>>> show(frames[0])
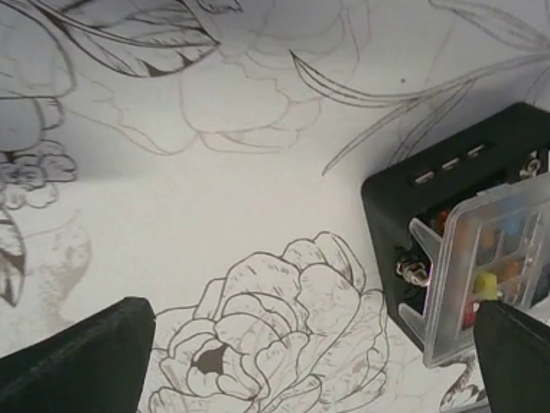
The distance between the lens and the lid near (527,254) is twenty-two centimetres.
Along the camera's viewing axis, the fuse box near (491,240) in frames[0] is twenty-one centimetres out.
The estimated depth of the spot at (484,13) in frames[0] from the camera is twenty-one centimetres.
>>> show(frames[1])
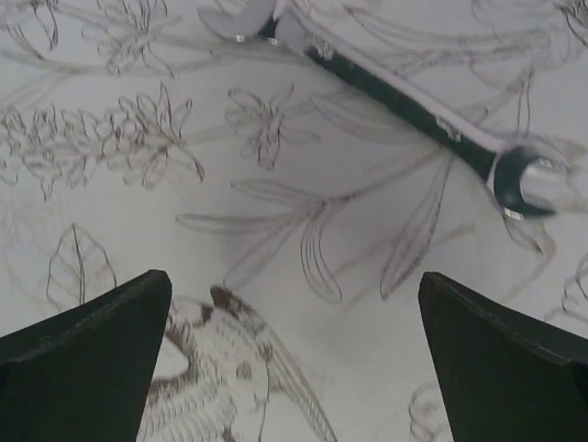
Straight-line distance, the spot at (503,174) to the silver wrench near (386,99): six centimetres.
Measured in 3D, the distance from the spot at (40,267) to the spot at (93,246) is three centimetres.
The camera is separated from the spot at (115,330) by eleven centimetres.
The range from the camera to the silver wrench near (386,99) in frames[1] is nineteen centimetres.
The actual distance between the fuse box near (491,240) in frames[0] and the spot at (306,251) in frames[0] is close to seven centimetres.
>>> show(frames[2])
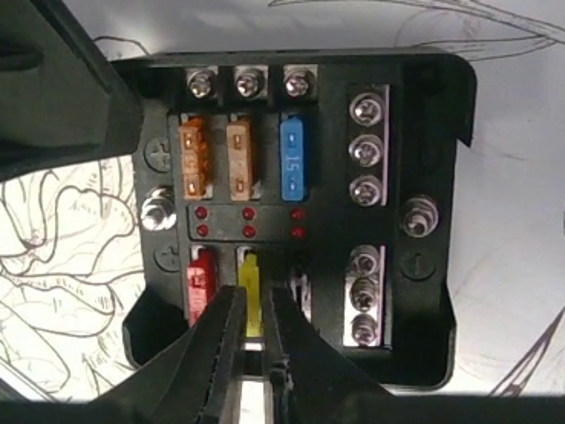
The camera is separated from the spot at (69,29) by twelve centimetres.
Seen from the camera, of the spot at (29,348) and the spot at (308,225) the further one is the spot at (29,348).
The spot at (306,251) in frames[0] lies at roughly twenty-three centimetres from the camera.
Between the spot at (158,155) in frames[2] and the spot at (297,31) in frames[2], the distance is five centimetres.
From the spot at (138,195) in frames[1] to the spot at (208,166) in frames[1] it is three centimetres.
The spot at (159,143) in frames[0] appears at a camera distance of eighteen centimetres.
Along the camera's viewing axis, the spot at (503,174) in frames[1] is nineteen centimetres out.
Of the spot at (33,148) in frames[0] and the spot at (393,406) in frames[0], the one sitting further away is the spot at (393,406) in frames[0].
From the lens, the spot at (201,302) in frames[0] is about twenty-two centimetres away.
